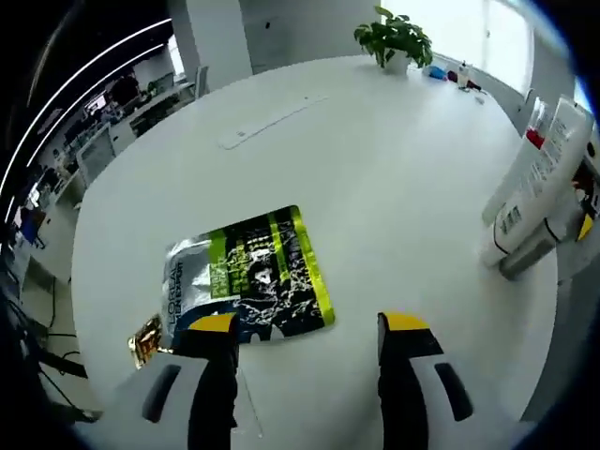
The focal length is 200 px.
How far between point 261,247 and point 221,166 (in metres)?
0.168

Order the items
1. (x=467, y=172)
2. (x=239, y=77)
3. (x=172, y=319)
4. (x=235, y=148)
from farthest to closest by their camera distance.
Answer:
(x=239, y=77) > (x=235, y=148) > (x=467, y=172) > (x=172, y=319)

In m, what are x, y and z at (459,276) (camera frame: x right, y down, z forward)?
(0.145, 0.048, 0.137)

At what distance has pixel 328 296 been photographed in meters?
0.146

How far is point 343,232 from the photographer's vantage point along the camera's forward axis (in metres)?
0.181

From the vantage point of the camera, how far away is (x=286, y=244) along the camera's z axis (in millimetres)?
176

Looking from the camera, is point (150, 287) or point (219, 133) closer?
point (150, 287)

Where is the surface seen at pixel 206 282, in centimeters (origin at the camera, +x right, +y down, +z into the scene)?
(-8.9, 5.3, 16.1)

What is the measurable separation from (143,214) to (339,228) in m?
0.293

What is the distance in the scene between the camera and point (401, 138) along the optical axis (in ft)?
0.892

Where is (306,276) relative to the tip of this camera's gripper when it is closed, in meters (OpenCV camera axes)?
(0.004, -0.009, 0.033)

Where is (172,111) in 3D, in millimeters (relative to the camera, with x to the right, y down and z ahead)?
(-1863, -1605, 1999)

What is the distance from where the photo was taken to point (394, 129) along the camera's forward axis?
0.290 meters

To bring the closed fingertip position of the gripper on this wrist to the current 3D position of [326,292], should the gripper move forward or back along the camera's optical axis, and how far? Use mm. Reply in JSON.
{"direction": "forward", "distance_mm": 23}

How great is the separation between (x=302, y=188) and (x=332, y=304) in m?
0.130

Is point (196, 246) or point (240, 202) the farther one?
point (240, 202)

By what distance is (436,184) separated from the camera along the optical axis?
207 millimetres

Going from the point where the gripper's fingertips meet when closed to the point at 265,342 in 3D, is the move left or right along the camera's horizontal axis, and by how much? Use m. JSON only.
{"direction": "left", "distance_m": 0.027}

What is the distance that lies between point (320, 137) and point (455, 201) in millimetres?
215

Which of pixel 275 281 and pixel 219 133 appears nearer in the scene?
pixel 275 281

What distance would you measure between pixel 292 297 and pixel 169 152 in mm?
422

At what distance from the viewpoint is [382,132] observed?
285 millimetres

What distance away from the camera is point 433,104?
0.385m

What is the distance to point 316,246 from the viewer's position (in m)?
0.177

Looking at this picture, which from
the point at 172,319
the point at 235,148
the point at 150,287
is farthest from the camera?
the point at 235,148

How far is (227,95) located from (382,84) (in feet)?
1.745

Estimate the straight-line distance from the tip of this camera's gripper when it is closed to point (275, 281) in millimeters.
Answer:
38
